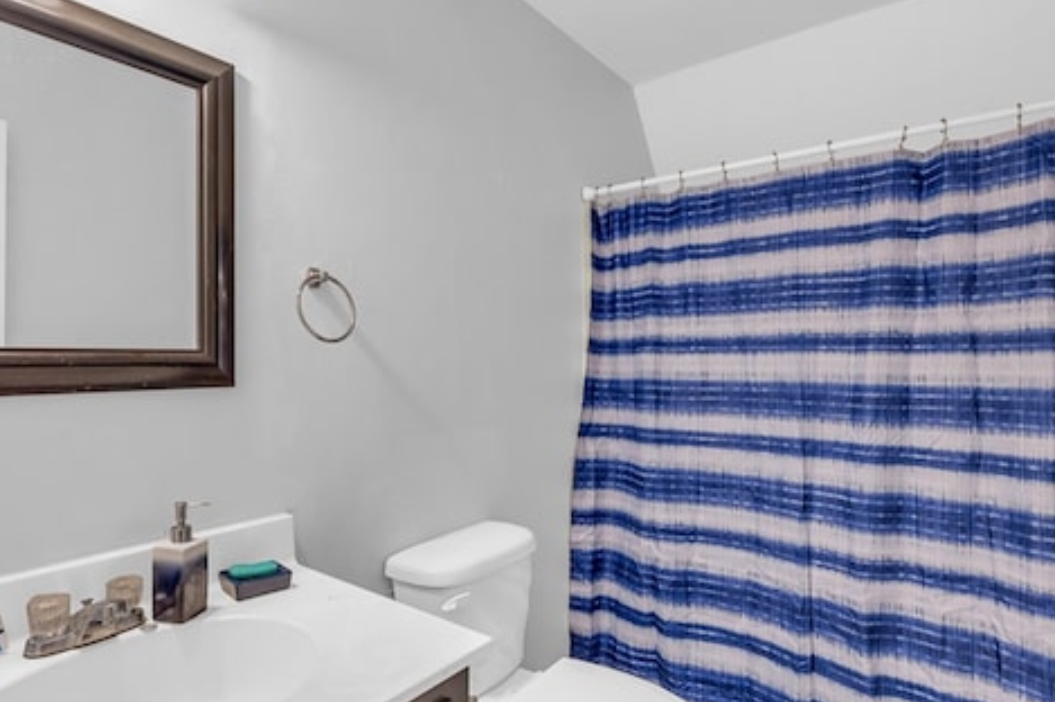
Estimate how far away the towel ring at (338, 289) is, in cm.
135.6
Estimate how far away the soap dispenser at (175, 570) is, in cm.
99.9
